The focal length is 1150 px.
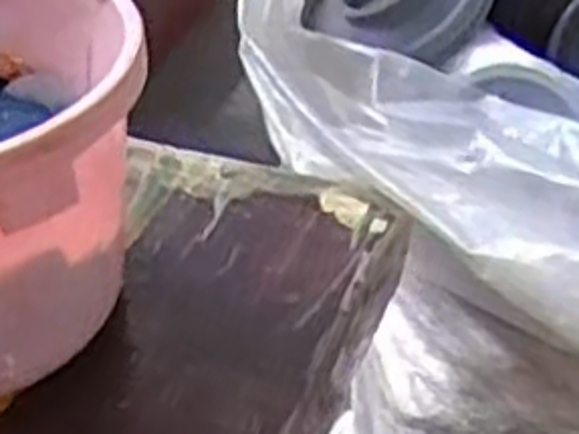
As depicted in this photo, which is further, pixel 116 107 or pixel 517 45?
pixel 517 45

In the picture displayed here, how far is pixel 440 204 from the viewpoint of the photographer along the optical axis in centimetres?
59.6

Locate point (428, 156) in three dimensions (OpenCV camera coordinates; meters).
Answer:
(0.072, -0.032, 0.628)

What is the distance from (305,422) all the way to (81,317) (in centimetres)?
10.9

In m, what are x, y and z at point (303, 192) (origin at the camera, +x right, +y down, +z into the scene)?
(0.007, -0.013, 0.642)

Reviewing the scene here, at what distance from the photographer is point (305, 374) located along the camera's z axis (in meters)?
0.53

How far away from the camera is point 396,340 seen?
0.77 m

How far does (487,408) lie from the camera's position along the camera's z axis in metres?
0.69

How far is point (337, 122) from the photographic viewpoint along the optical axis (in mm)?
693

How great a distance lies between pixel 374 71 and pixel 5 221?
340 mm

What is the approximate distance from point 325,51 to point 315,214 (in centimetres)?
13.8

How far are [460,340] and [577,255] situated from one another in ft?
0.62

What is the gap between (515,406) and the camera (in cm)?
67.0

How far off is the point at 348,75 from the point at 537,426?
9.15 inches

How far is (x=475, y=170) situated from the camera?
59.4cm

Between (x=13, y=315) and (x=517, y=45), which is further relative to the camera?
(x=517, y=45)

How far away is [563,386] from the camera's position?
65.5 centimetres

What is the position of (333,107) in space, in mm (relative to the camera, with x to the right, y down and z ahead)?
(26, -65, 707)

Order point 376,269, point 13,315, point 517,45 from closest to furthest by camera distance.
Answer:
point 13,315
point 376,269
point 517,45

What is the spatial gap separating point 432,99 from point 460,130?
59 mm

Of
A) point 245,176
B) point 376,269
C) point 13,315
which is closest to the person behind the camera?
point 13,315

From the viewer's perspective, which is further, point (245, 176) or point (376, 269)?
point (245, 176)

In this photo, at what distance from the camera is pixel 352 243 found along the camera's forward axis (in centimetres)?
59.9
